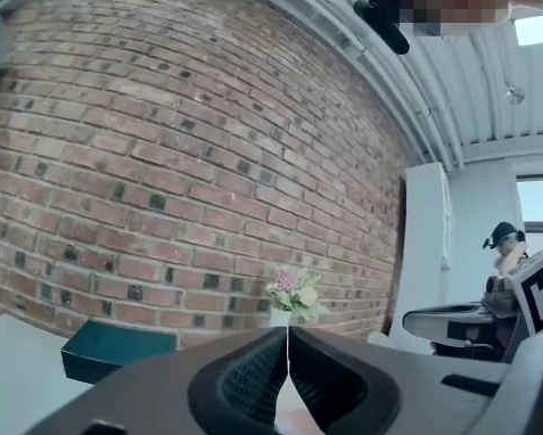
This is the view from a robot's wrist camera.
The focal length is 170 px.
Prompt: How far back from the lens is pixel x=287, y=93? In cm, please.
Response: 68.9

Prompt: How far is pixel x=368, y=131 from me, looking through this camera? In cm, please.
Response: 101.3

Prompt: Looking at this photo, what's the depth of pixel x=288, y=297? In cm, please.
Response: 37.3

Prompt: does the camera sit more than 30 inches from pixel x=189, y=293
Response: No.

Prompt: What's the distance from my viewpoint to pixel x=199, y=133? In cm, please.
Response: 49.6

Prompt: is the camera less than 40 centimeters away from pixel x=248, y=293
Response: No.

